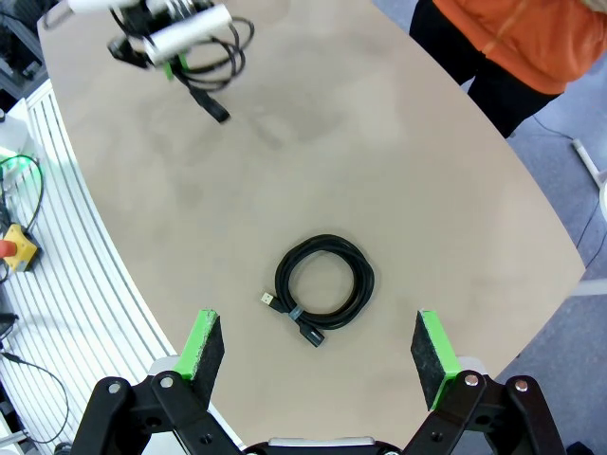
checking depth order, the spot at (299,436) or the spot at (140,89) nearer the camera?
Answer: the spot at (299,436)
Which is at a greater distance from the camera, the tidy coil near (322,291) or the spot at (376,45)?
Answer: the spot at (376,45)
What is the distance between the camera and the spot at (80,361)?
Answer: around 57 cm
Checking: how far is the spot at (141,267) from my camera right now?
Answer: around 45 cm
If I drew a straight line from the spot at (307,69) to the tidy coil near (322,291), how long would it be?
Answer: around 35 cm
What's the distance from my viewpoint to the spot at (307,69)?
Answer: around 51 cm
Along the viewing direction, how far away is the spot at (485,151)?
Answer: around 48 cm
